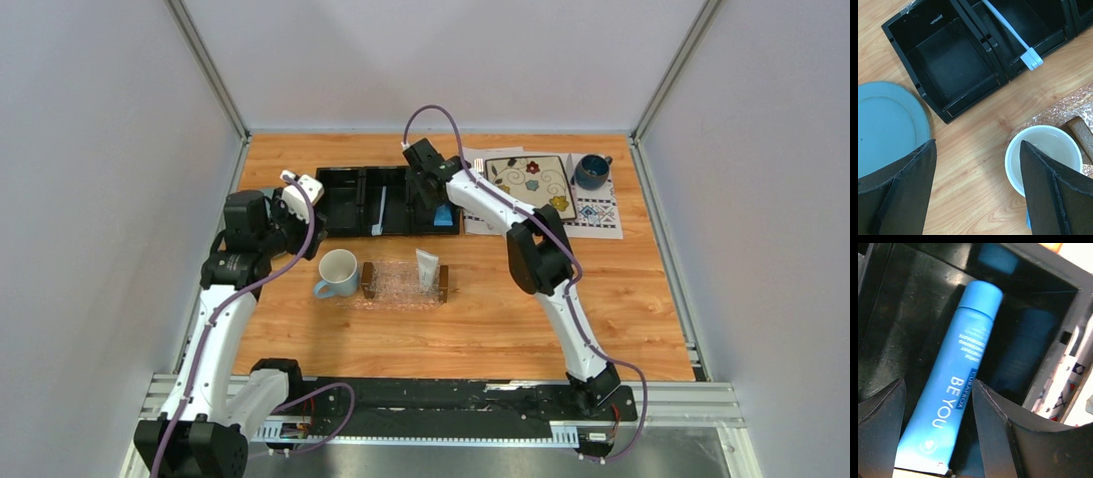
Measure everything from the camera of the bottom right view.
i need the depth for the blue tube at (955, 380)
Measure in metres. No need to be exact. 0.15
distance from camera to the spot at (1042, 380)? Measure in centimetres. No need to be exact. 13
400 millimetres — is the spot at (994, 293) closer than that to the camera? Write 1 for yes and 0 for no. 1
